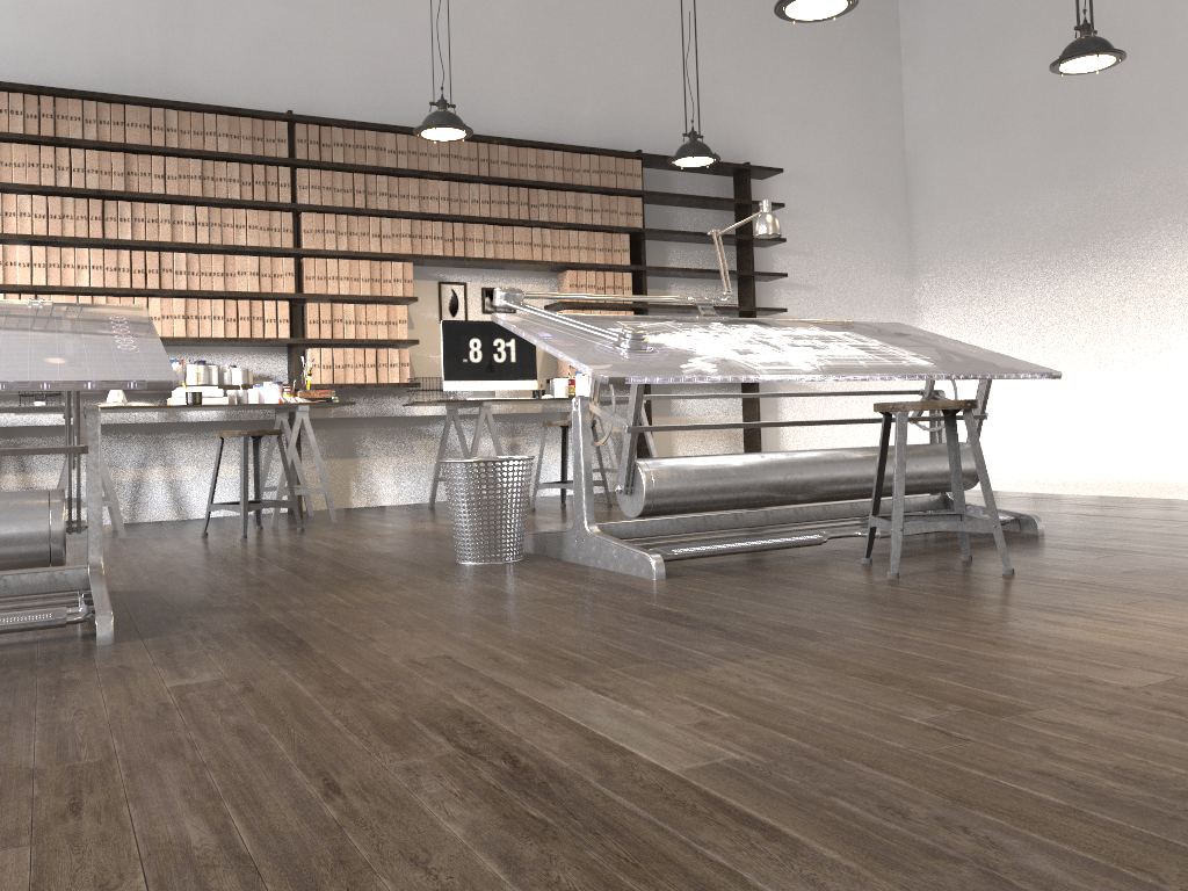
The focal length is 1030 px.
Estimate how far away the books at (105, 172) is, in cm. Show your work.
Edge pixels: (105, 151), (106, 189)
True span ≈ 21.9 cm
Apparent span = √((106 - 105)² + (189 - 151)²) = 38 px
Distance from the camera = focal length × true span / apparent span = 1030 × 21.9 / 38 = 593.6 cm
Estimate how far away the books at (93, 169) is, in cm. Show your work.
Edge pixels: (94, 149), (90, 188)
True span ≈ 22.0 cm
Apparent span = √((94 - 90)² + (188 - 149)²) = 39 px
Distance from the camera = focal length × true span / apparent span = 1030 × 22.0 / 39 = 581.0 cm
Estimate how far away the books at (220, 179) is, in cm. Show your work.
Edge pixels: (220, 161), (221, 198)
True span ≈ 22.0 cm
Apparent span = √((221 - 220)² + (198 - 161)²) = 37 px
Distance from the camera = focal length × true span / apparent span = 1030 × 22.0 / 37 = 612.4 cm
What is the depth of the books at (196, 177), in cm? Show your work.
Edge pixels: (196, 158), (196, 196)
True span ≈ 22.1 cm
Apparent span = 196 - 158 = 38 px
Distance from the camera = focal length × true span / apparent span = 1030 × 22.1 / 38 = 599.0 cm
